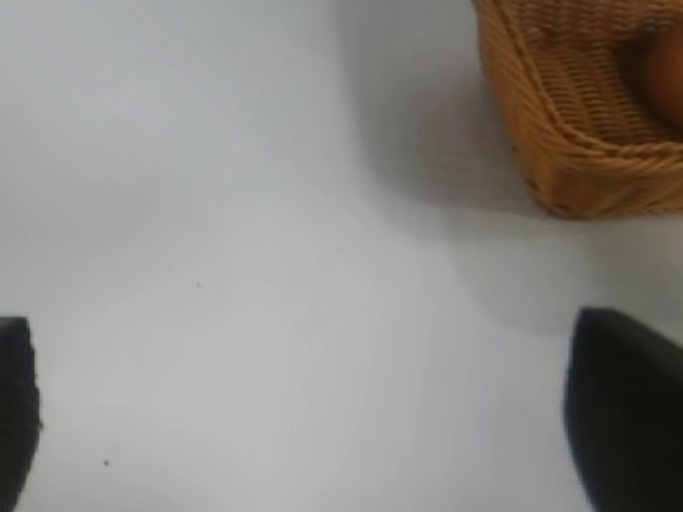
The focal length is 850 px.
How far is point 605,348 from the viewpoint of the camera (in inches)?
4.46

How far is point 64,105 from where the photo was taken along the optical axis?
48.3cm

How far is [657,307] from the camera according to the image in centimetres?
44.4

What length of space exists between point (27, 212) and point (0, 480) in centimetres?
35.0

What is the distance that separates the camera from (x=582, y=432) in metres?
0.123

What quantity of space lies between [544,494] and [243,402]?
0.449 feet

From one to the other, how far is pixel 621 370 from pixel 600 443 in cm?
1.3

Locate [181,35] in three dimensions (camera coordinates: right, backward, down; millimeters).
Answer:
(-102, -529, -141)

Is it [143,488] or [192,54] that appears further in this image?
[192,54]

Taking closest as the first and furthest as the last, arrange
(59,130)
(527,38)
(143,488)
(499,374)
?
1. (143,488)
2. (499,374)
3. (59,130)
4. (527,38)

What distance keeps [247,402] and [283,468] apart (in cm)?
3.4

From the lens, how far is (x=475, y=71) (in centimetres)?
53.8

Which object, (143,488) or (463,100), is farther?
(463,100)

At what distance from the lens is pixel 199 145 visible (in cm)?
47.6

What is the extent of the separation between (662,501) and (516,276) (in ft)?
1.145

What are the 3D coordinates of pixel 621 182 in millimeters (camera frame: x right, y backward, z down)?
(131, -403, -35)

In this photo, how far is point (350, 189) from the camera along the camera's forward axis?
468 millimetres

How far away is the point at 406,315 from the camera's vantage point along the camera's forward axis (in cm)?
42.4

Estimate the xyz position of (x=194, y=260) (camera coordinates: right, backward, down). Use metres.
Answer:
(-0.075, -0.430, 0.002)

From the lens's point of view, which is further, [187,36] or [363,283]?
[187,36]

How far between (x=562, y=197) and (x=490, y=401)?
0.112 metres

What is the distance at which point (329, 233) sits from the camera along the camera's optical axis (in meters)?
0.449

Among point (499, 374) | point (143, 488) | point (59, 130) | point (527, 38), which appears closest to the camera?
point (143, 488)
